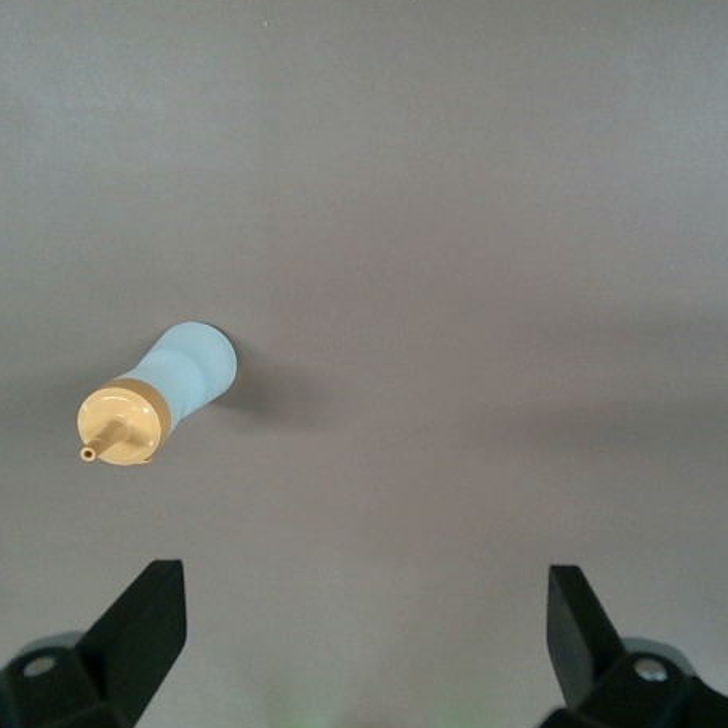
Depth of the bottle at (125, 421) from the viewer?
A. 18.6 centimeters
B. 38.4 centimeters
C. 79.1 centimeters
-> B. 38.4 centimeters
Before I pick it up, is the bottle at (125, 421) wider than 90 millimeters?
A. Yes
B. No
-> B. No
